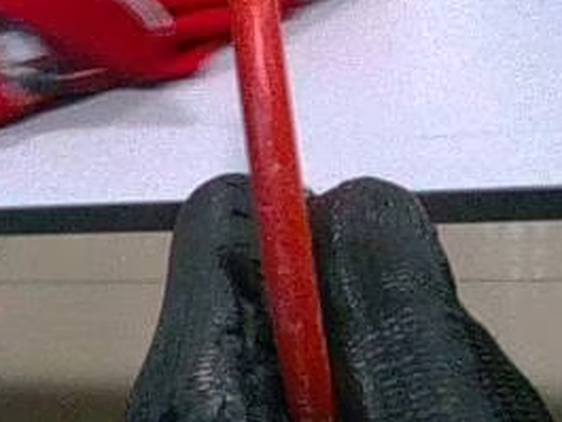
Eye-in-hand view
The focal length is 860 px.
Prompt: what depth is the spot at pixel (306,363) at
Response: 0.063 meters.

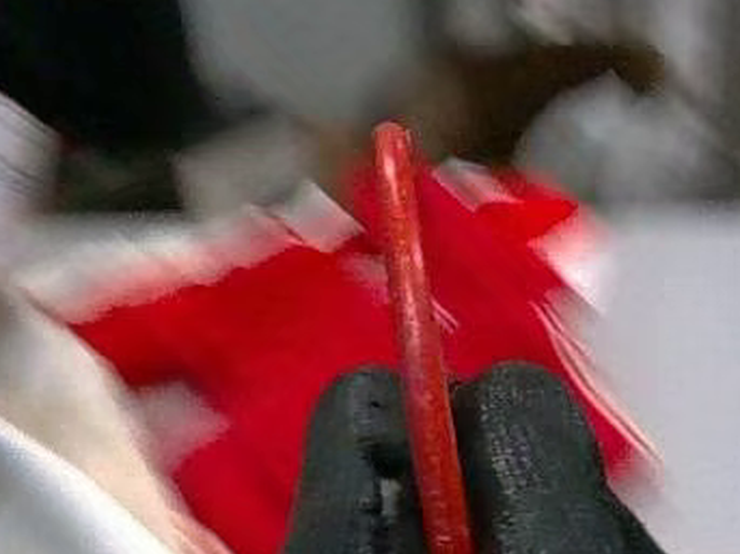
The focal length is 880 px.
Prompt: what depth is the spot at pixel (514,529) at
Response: 0.062 meters.

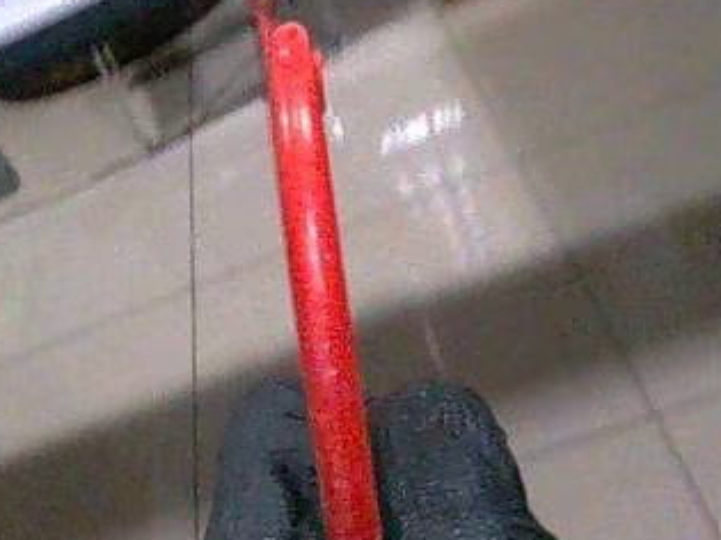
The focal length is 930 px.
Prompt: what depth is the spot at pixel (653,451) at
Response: 0.994 meters.

